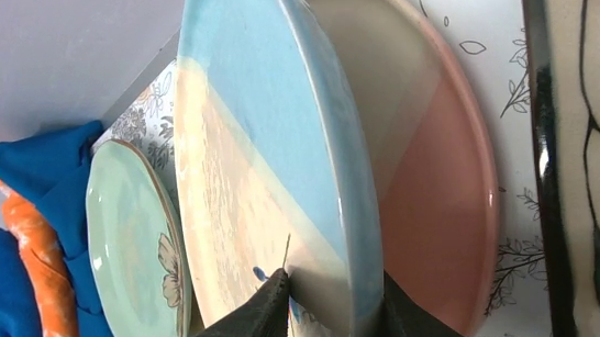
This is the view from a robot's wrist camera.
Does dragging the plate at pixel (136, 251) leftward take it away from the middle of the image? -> yes
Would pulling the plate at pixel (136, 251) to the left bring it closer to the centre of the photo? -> no
